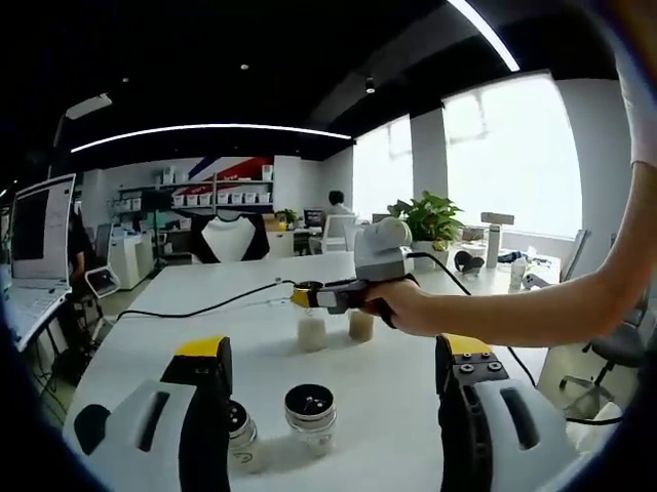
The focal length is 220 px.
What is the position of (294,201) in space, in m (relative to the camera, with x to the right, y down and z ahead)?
(-1.003, -1.026, 5.097)

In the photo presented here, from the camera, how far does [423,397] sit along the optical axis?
224 mm

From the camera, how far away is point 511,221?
4.390 ft

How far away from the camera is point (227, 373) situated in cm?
8.1

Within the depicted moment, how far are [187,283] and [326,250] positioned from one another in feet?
6.45

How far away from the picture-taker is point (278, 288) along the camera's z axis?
67.7 cm

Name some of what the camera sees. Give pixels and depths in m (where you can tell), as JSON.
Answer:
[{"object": "dark-lidded jar", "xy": [310, 412], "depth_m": 0.133}, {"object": "smaller bottle", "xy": [242, 431]}]

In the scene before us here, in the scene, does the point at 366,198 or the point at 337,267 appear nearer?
the point at 337,267

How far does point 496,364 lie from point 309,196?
5.46 meters

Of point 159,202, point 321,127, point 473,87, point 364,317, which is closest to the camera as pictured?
point 364,317

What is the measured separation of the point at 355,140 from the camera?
4186mm

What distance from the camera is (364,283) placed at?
265 mm

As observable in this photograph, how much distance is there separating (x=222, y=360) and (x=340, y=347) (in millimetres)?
322

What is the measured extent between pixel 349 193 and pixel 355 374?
14.416 ft

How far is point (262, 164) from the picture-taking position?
4826 mm

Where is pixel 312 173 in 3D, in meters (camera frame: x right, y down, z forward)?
(-0.592, -1.806, 5.346)

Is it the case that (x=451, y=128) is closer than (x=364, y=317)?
No

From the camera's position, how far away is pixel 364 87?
2.38 m
